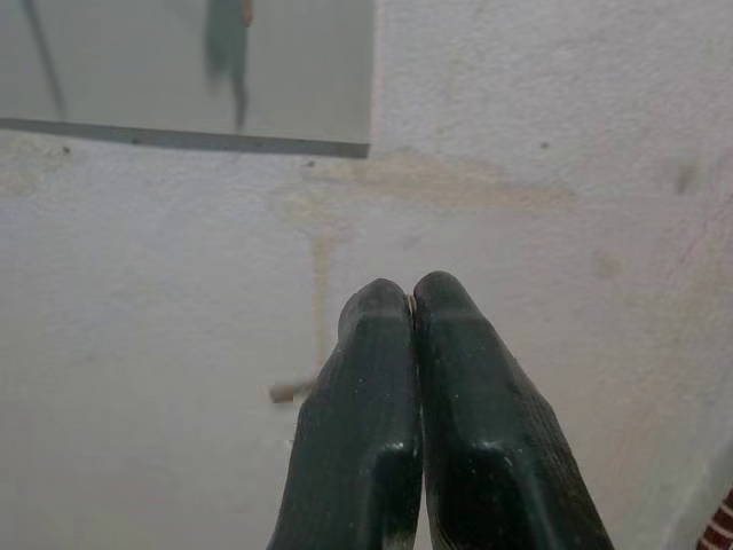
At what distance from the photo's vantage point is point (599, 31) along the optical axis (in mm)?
236

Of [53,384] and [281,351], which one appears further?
[53,384]

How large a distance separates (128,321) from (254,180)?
0.170 m

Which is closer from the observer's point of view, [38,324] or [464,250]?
[464,250]

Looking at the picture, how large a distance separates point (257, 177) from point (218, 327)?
13.0cm

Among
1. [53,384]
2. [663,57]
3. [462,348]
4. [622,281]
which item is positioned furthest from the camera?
[53,384]

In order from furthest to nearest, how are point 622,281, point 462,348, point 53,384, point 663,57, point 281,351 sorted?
point 53,384 → point 281,351 → point 622,281 → point 663,57 → point 462,348

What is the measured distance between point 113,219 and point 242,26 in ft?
0.541

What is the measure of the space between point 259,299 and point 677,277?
0.280m

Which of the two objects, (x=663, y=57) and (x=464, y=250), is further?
(x=464, y=250)

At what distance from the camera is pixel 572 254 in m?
0.294

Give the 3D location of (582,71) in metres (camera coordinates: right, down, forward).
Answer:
(0.115, -0.105, 0.246)

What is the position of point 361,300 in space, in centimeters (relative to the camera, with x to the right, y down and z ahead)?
(-0.1, 0.6, 8.5)

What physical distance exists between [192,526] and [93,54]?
453 millimetres

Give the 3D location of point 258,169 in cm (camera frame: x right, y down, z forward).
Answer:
(-6.8, -6.3, 29.4)

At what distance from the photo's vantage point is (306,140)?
11.04 inches

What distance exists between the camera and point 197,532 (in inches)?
19.40

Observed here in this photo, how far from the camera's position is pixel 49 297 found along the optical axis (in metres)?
0.371

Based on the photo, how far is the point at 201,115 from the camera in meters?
0.281

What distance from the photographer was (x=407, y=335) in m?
0.075

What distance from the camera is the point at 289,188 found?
0.977ft

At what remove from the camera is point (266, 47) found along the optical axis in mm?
258
